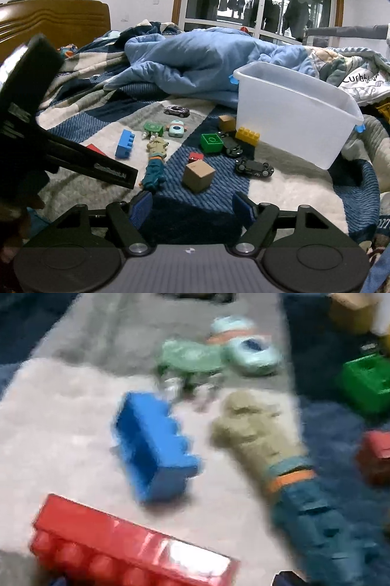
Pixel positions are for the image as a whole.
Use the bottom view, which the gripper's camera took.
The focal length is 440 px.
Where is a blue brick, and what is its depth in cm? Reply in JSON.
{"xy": [156, 448], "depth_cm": 18.0}
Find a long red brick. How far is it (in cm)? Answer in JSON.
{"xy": [135, 562], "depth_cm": 14.4}
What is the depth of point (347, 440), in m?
0.23
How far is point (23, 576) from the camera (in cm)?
16.5
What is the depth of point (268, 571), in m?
0.18
